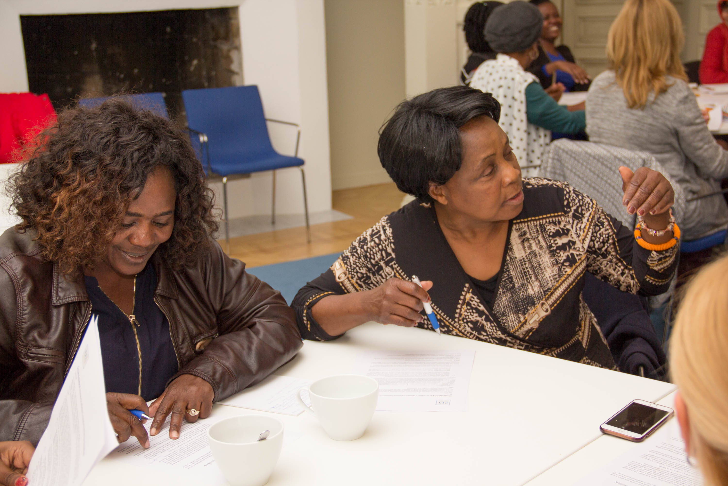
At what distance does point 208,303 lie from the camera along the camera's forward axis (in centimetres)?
144

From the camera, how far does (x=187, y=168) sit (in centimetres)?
137

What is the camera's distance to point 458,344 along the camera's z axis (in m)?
1.37

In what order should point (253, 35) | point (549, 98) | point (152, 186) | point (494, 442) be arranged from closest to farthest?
point (494, 442) < point (152, 186) < point (549, 98) < point (253, 35)

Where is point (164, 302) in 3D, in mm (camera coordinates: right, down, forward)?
(-406, 122, 1369)

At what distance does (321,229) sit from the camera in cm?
490

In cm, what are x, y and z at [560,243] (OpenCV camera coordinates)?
(44, 0, 152)

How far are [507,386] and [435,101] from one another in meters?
0.66

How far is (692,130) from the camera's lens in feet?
8.71

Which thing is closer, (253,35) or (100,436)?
(100,436)

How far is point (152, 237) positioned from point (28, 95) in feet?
11.1

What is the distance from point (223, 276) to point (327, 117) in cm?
397

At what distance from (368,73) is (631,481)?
18.4ft

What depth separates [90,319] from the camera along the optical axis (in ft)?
4.07

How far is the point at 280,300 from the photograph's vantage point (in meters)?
1.49

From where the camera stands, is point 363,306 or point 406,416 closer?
point 406,416

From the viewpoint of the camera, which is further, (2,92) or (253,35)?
(253,35)

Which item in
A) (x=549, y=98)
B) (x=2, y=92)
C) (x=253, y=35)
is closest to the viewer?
(x=549, y=98)

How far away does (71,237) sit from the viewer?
3.97 feet

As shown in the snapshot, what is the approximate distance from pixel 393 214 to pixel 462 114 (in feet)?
1.00

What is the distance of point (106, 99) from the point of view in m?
1.35

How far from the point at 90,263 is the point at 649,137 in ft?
7.38

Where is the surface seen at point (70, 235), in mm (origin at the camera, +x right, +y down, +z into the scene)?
(-528, -13, 1209)
